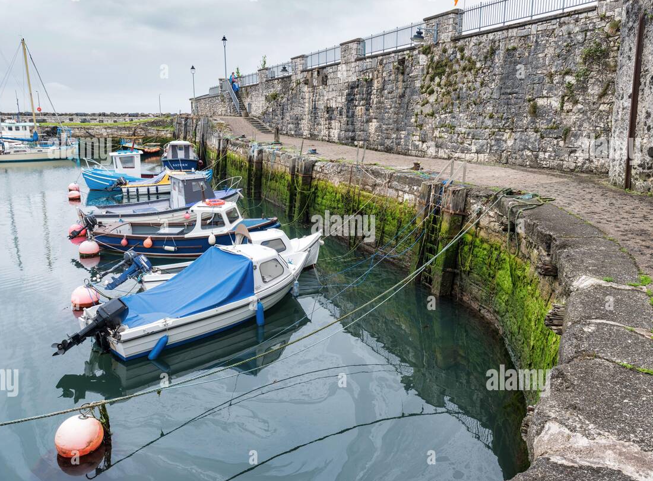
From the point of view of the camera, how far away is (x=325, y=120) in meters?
25.1

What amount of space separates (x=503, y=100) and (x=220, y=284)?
392 inches

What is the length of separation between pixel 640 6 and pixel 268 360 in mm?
9756

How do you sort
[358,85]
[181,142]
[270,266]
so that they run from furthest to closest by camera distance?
[181,142] → [358,85] → [270,266]

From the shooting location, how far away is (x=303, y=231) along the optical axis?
1724cm

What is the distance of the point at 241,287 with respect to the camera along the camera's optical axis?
31.0 ft

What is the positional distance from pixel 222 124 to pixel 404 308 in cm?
2362

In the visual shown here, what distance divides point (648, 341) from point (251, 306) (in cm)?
713

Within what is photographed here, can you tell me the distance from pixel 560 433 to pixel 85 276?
12.9 meters

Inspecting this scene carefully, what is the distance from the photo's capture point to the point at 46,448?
646 cm

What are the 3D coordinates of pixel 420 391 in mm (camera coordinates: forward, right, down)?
(7624, 1474, 2357)

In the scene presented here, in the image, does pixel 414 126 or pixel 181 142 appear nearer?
pixel 414 126

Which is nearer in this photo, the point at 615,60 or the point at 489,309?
the point at 489,309

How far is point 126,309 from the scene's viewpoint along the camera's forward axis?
8.45 meters

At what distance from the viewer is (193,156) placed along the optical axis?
28.0m

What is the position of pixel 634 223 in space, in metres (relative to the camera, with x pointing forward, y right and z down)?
(7.03, 4.47, -0.25)

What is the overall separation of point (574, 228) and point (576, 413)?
4.33m

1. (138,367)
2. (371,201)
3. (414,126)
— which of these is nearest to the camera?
(138,367)

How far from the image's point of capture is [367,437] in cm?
650

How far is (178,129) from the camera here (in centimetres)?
4298

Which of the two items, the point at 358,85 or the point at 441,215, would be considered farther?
the point at 358,85

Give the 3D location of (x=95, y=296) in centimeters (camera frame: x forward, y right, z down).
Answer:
(1044, -481, 117)

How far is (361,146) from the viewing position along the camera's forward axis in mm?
21831
